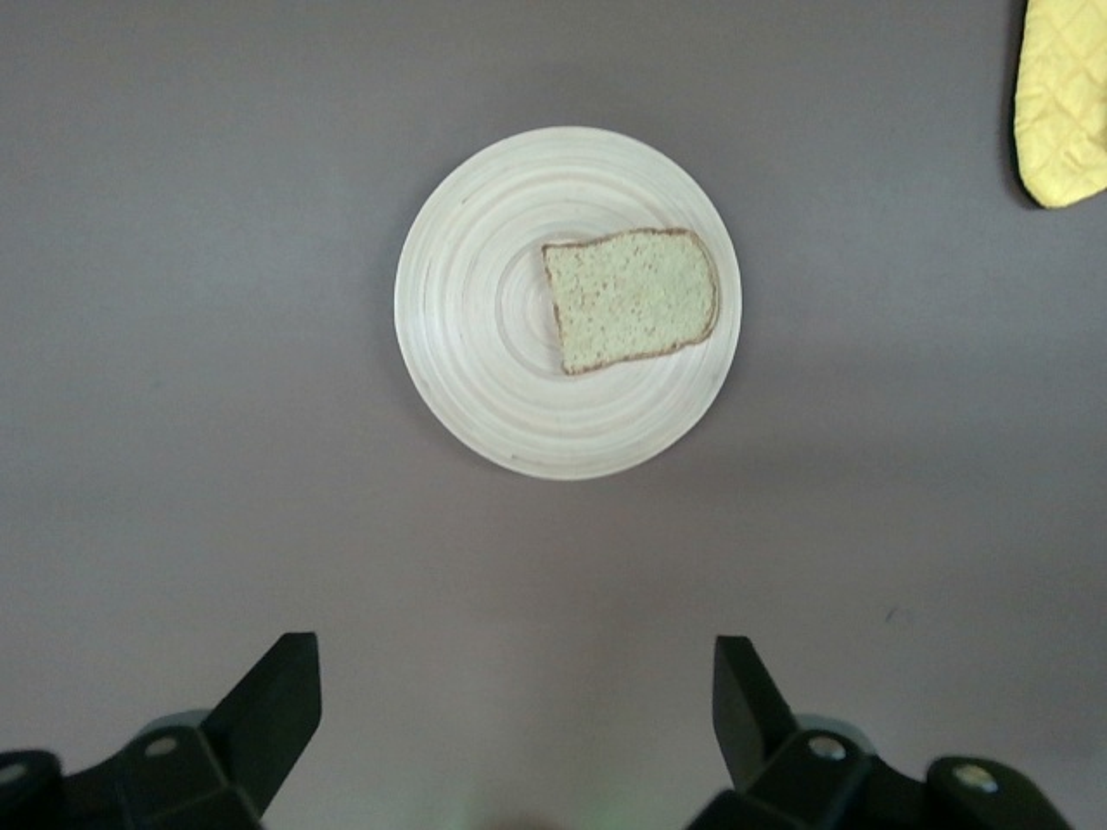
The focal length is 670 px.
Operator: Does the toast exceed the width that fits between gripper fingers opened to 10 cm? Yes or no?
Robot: yes
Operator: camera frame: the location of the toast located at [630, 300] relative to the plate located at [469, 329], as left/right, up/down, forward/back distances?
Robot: right: 14.4 cm, then up: 2.4 cm, then back: 1.6 cm
